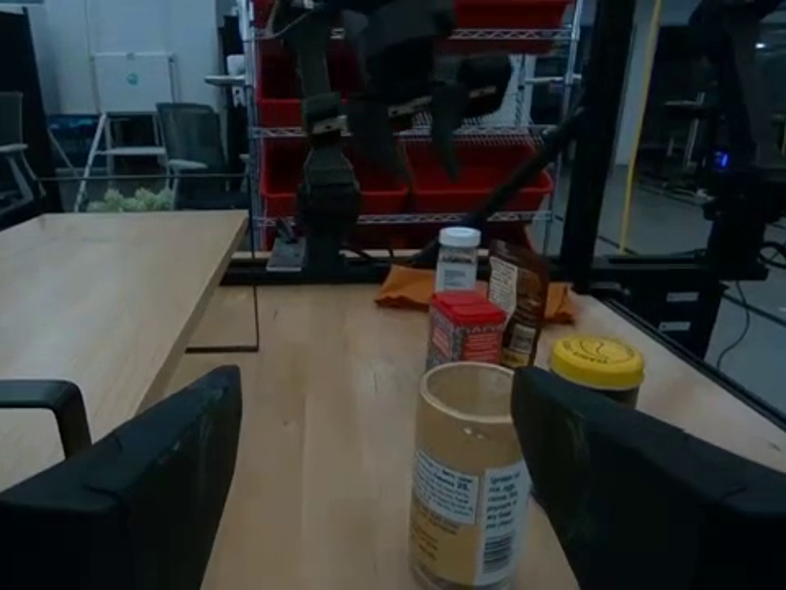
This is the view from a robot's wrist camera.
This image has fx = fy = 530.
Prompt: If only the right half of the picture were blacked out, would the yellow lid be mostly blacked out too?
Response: Yes.

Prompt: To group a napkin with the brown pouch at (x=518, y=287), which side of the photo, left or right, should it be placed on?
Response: Right.

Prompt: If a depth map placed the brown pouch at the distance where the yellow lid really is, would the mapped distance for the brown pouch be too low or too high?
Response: Too low.

